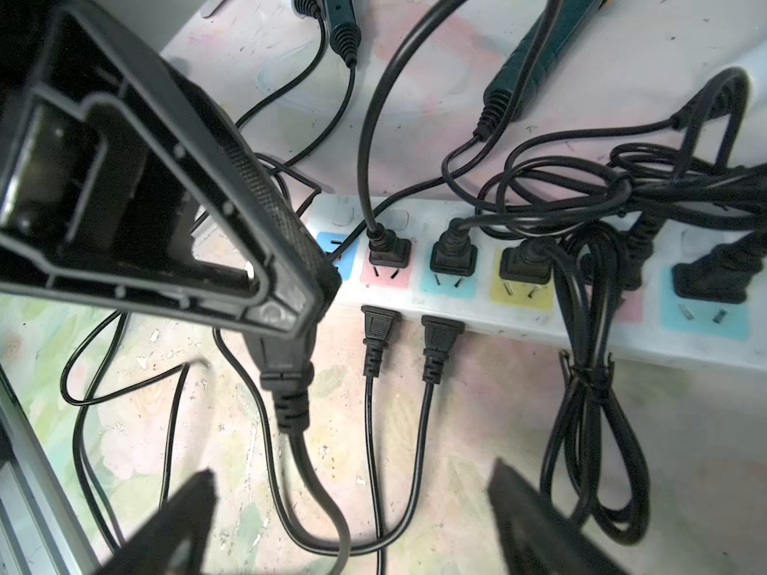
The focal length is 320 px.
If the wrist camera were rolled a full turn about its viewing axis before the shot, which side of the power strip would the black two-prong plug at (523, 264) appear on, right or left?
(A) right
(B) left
B

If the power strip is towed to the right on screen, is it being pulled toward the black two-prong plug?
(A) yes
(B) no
B

